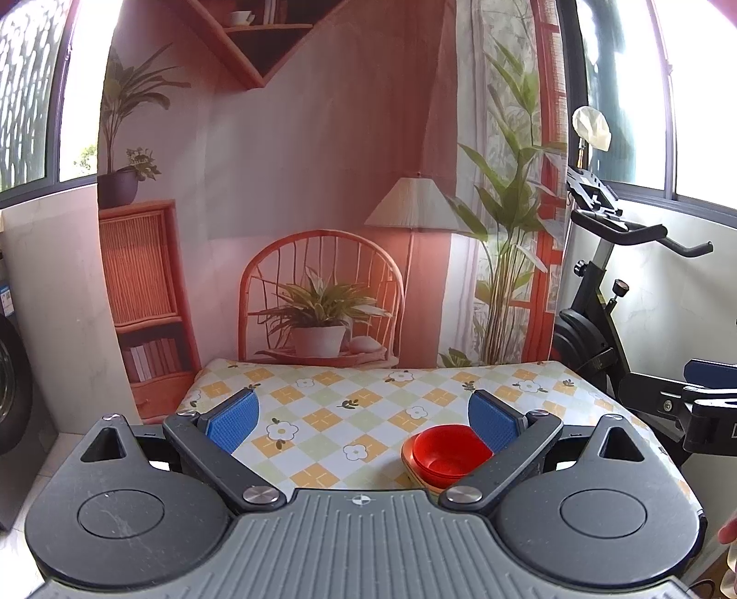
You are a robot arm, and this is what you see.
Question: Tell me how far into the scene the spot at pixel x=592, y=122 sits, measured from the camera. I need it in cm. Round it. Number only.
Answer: 104

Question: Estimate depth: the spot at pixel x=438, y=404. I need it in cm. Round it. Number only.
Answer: 68

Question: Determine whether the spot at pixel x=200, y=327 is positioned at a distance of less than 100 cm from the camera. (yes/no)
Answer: yes

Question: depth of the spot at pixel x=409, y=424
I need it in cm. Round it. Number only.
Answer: 62

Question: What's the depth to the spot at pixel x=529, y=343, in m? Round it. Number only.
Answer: 0.98

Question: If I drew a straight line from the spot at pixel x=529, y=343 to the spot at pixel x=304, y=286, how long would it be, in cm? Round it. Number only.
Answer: 70

